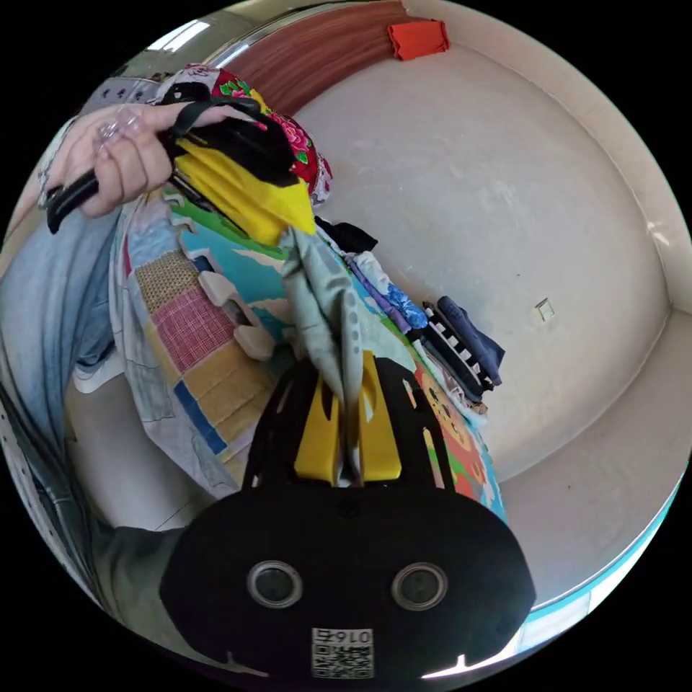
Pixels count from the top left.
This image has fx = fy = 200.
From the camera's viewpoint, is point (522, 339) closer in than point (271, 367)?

No.

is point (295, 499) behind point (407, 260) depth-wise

No.

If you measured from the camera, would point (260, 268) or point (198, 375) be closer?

Point (198, 375).

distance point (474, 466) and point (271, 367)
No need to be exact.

0.67 m.

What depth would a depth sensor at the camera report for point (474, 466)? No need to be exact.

0.51 m.

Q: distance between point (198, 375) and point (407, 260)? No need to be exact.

1.34 m.

